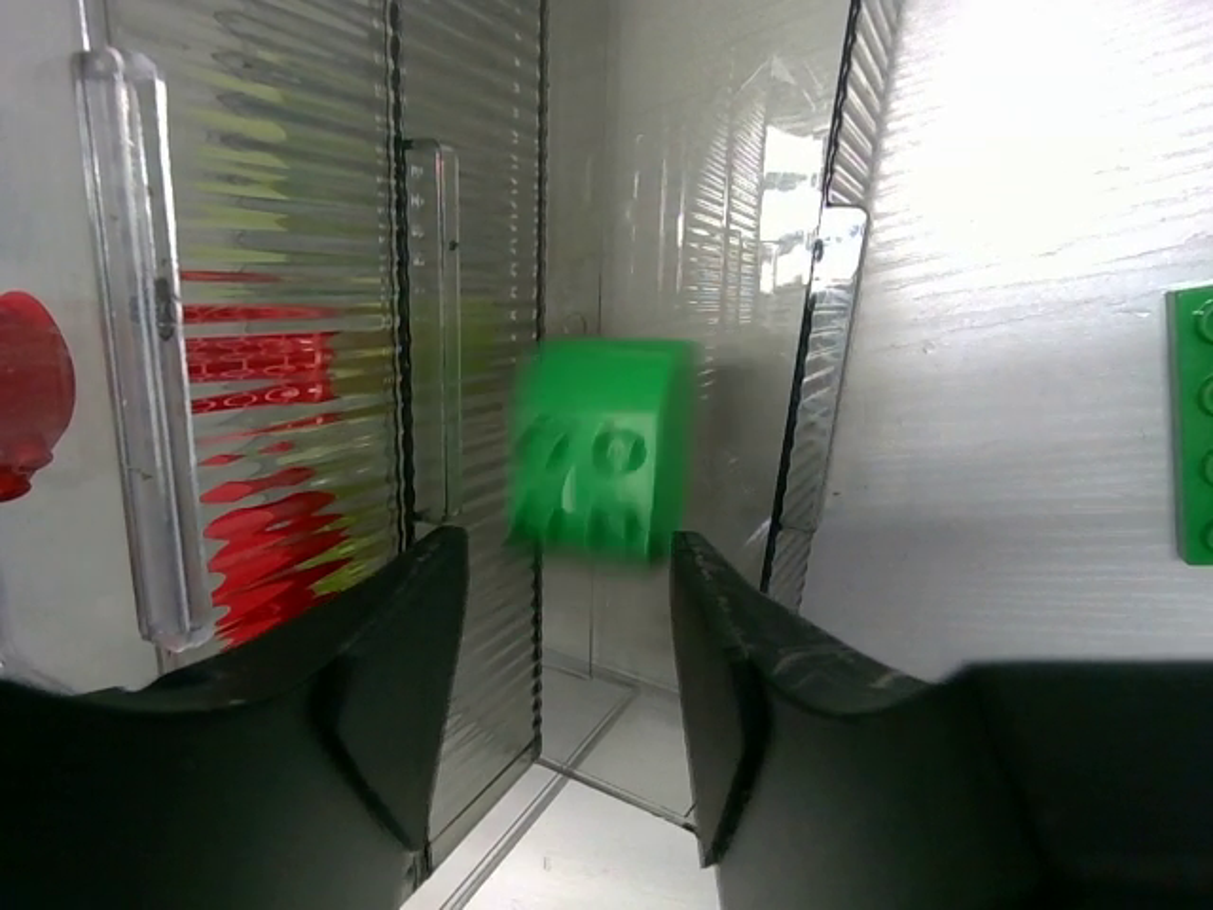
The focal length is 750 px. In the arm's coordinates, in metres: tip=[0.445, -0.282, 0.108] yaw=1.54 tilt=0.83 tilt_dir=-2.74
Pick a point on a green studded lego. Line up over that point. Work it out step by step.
Green studded lego: at (603, 402)
Spot straight below the gripper: (608, 523)
Error right in the image ≈ -0.003 m
Error up in the image ≈ 0.027 m
Image right, in the arm's axes = (cos(yaw), sin(yaw)) = (cos(1.54), sin(1.54)) = (0.031, 1.000)
Image up, in the arm's axes = (-sin(yaw), cos(yaw)) = (-1.000, 0.031)
Move = error right × image right + error up × image up = -0.003 × (0.031, 1.000) + 0.027 × (-1.000, 0.031) = (-0.027, -0.002) m
Goal = tip + move = (0.445, -0.282) + (-0.027, -0.002) = (0.418, -0.284) m
Length of the move = √((-0.027)² + (-0.002)²) = 0.027 m
Already lined up (within 0.02 m)? 0.027 ≥ 0.02, so no
